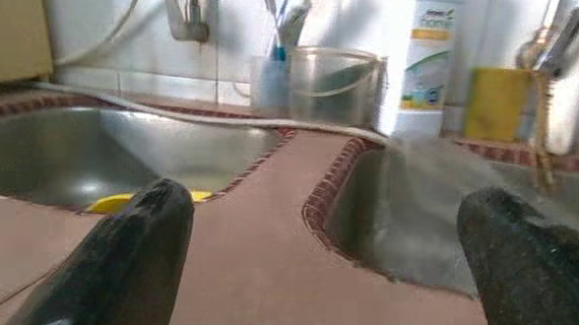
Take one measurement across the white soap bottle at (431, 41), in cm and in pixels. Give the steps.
True size ≈ 6.2 cm
Opposite edges: (401, 36), (452, 45)
Size in pixels = √((452 − 401)² + (45 − 36)²) = 52 px
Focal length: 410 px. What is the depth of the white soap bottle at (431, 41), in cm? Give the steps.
Distance = focal length × true size ÷ size in pixels = 410 × 6.2 ÷ 52 = 48.9 cm
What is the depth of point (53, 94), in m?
0.65
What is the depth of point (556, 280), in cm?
6.6
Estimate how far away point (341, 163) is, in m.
0.42
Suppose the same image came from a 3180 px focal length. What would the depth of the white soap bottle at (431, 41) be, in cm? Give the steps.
Distance = focal length × true size ÷ size in pixels = 3180 × 6.2 ÷ 52 = 379.2 cm
